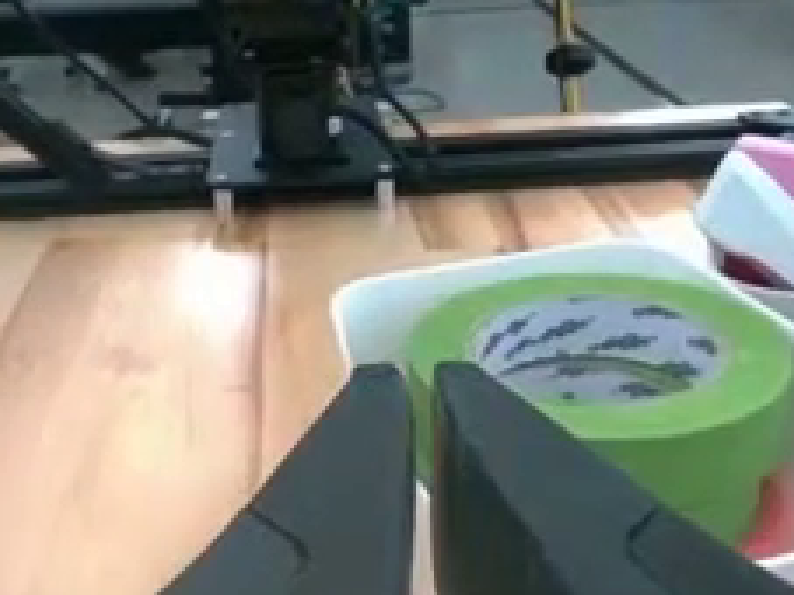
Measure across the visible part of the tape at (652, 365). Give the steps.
True span ≈ 11.8 cm
Edge pixels: (407, 347), (787, 429)
Apparent span = sqrt((787 - 407)^2 + (429 - 347)^2) = 389 px
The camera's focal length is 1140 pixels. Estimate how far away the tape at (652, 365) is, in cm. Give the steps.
Distance = focal length * true span / apparent span = 1140 * 11.8 / 389 = 34.6 cm
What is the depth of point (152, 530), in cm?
41.7
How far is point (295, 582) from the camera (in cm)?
6.4
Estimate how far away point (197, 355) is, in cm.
55.4
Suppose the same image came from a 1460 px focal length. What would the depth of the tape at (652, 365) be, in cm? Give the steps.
Distance = focal length * true span / apparent span = 1460 * 11.8 / 389 = 44.3 cm
